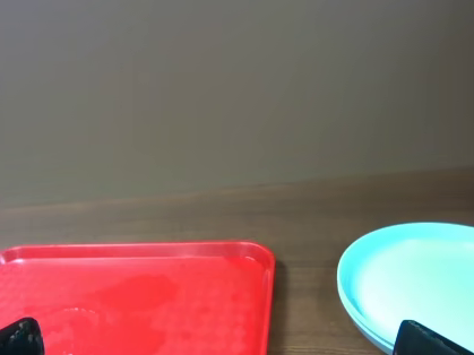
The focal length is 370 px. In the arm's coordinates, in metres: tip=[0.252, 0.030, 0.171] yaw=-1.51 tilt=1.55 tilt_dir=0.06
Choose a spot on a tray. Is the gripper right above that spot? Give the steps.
Tray: at (149, 311)
Where the gripper would land: below the image
Gap right in the image ≈ -0.101 m
Gap up in the image ≈ 0.226 m
Image right, in the arm's axes = (cos(yaw), sin(yaw)) = (cos(-1.51), sin(-1.51)) = (0.061, -0.998)
Image up, in the arm's axes = (-sin(yaw), cos(yaw)) = (0.998, 0.061)
Move = gap right · image right + gap up · image up = -0.101 · (0.061, -0.998) + 0.226 · (0.998, 0.061) = (0.219, 0.115) m
Goal = tip + move = (0.252, 0.030) + (0.219, 0.115) = (0.471, 0.145) m
Length of the move = √(0.219² + 0.115²) = 0.247 m
Lined up (within 0.02 m)? 0.247 ≥ 0.02, so no
